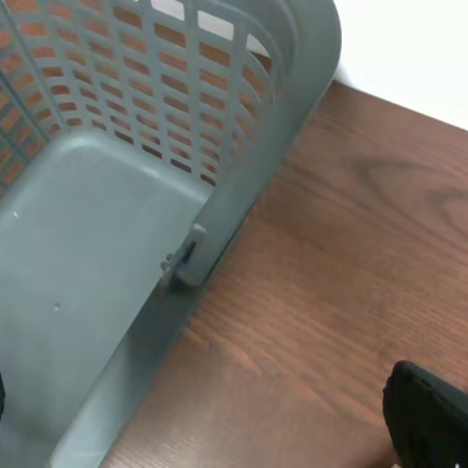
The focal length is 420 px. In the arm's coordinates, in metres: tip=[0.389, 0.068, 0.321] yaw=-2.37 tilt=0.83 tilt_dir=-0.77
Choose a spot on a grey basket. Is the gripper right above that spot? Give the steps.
Grey basket: pixel (142, 98)
Where the gripper would land: (207, 395)
Error right in the picture ≈ -0.055 m
Error up in the picture ≈ 0.236 m
Picture right, in the arm's axes = (cos(yaw), sin(yaw)) = (cos(-2.37), sin(-2.37)) = (-0.717, -0.697)
Picture up, in the arm's axes = (-sin(yaw), cos(yaw)) = (0.697, -0.717)
Move = error right × picture right + error up × picture up = -0.055 × (-0.717, -0.697) + 0.236 × (0.697, -0.717) = (0.204, -0.131) m
New position = tip + move = (0.389, 0.068) + (0.204, -0.131) = (0.593, -0.063) m
Distance to move = √(0.204² + (-0.131)²) = 0.242 m
Lined up (within 0.02 m)? 0.242 ≥ 0.02, so no
